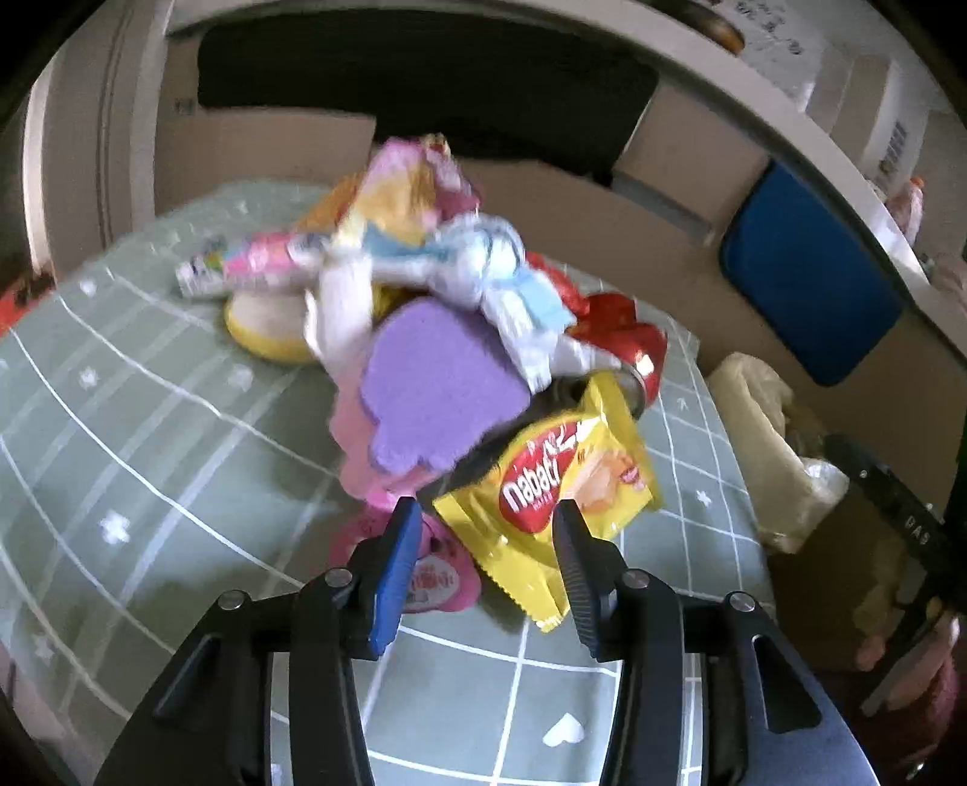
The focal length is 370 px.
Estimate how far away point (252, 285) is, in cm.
18.1
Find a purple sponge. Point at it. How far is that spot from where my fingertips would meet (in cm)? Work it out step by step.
Where the fingertips would meet: at (484, 505), depth ≈ 13.1 cm
Purple sponge: at (441, 380), depth ≈ 13.0 cm
Ahead = object depth − fingertip depth = 13.0 − 13.1 = -0.1 cm
Right of the fingertips ≈ -1.5 cm
Down from the fingertips ≈ -4.4 cm
Straight-line distance = √(ahead² + right² + down²) = √((-0.1)² + (-1.5)² + (-4.4)²) = 4.6 cm
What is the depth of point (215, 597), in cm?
9.0
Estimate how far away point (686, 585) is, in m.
0.159
